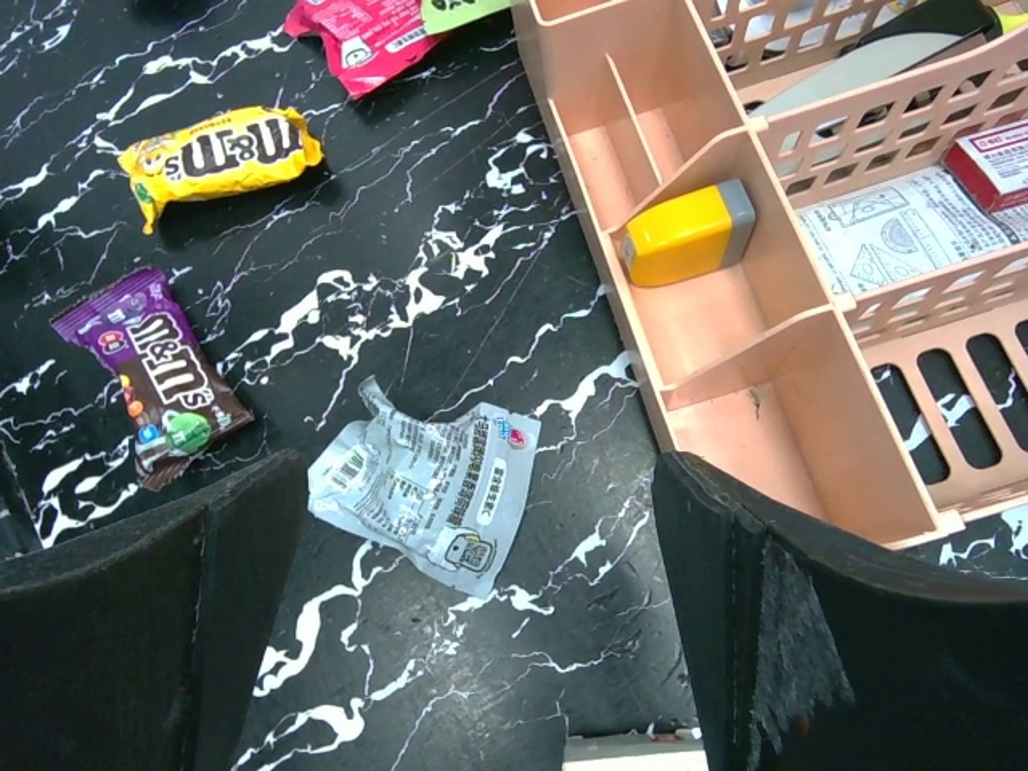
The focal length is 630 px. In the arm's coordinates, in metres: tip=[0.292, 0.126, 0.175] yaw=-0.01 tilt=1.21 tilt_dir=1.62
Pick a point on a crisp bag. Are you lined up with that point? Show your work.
Crisp bag: pixel (437, 490)
Where the gripper would land if lowered straight down: (538, 533)
Error right in the image: about -0.042 m
Error up in the image: about 0.016 m
Image right, in the arm's axes = (cos(yaw), sin(yaw)) = (cos(-0.01), sin(-0.01)) = (1.000, -0.010)
Image up, in the arm's axes = (-sin(yaw), cos(yaw)) = (0.010, 1.000)
Move = error right * image right + error up * image up = -0.042 * (1.000, -0.010) + 0.016 * (0.010, 1.000) = (-0.042, 0.016) m
Goal = tip + move = (0.292, 0.126) + (-0.042, 0.016) = (0.250, 0.142) m
Distance to move = sqrt((-0.042)^2 + 0.016^2) = 0.045 m
Lined up (within 0.02 m)? 0.045 >= 0.02, so no
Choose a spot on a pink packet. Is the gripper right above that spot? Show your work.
Pink packet: pixel (376, 39)
Where the gripper would land if lowered straight down: (538, 533)
Error right in the image: about -0.090 m
Error up in the image: about 0.292 m
Image right, in the arm's axes = (cos(yaw), sin(yaw)) = (cos(-0.01), sin(-0.01)) = (1.000, -0.010)
Image up, in the arm's axes = (-sin(yaw), cos(yaw)) = (0.010, 1.000)
Move = error right * image right + error up * image up = -0.090 * (1.000, -0.010) + 0.292 * (0.010, 1.000) = (-0.087, 0.293) m
Goal = tip + move = (0.292, 0.126) + (-0.087, 0.293) = (0.205, 0.419) m
Distance to move = sqrt((-0.087)^2 + 0.293^2) = 0.306 m
Lined up (within 0.02 m)? 0.306 >= 0.02, so no
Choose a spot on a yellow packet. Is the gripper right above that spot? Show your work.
Yellow packet: pixel (251, 148)
Where the gripper would land if lowered straight down: (538, 533)
Error right in the image: about -0.157 m
Error up in the image: about 0.214 m
Image right, in the arm's axes = (cos(yaw), sin(yaw)) = (cos(-0.01), sin(-0.01)) = (1.000, -0.010)
Image up, in the arm's axes = (-sin(yaw), cos(yaw)) = (0.010, 1.000)
Move = error right * image right + error up * image up = -0.157 * (1.000, -0.010) + 0.214 * (0.010, 1.000) = (-0.155, 0.216) m
Goal = tip + move = (0.292, 0.126) + (-0.155, 0.216) = (0.137, 0.342) m
Distance to move = sqrt((-0.155)^2 + 0.216^2) = 0.266 m
Lined up (within 0.02 m)? 0.266 >= 0.02, so no
